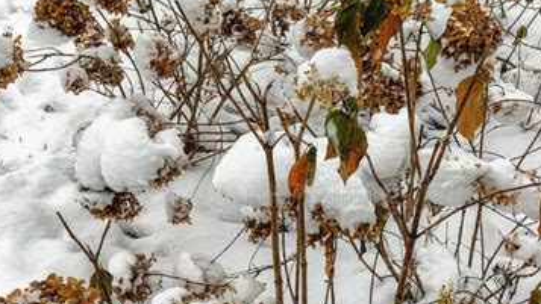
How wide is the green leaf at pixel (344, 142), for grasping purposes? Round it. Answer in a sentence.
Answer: The true width of the green leaf at pixel (344, 142) is 5 cm.
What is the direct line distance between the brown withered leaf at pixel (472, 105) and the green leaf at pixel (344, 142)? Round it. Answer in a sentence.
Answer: The distance separating the brown withered leaf at pixel (472, 105) and the green leaf at pixel (344, 142) is roughly 19 cm.
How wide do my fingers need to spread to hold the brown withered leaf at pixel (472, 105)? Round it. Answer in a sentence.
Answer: Width-wise, the brown withered leaf at pixel (472, 105) comes in at 4 cm.
